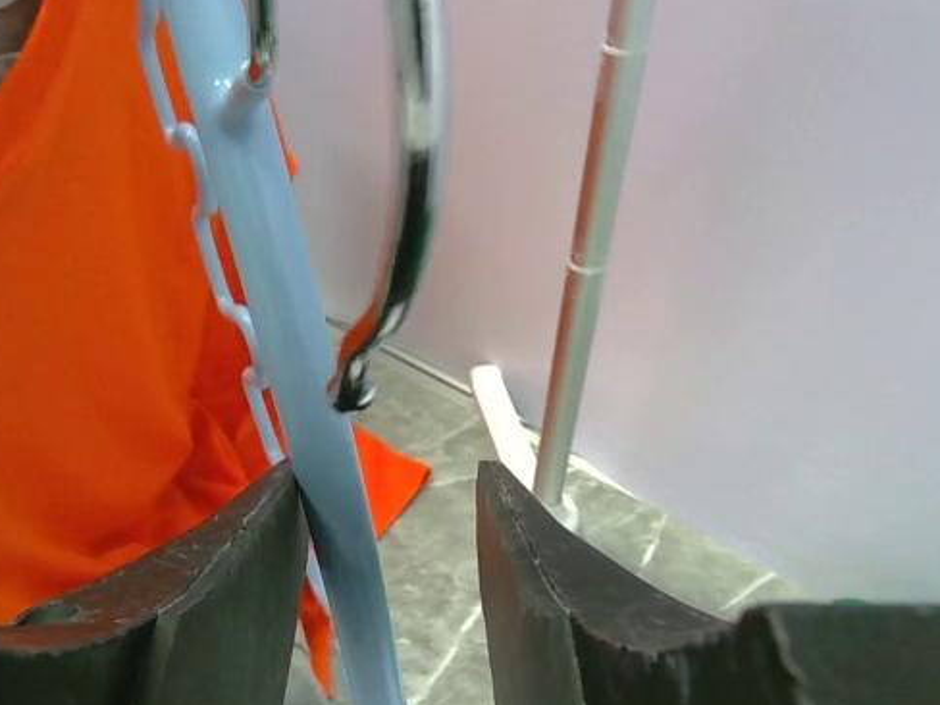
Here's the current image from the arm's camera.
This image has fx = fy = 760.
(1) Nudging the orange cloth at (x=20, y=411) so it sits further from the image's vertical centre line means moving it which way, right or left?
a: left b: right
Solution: a
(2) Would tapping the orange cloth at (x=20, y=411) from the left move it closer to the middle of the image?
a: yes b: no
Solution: a
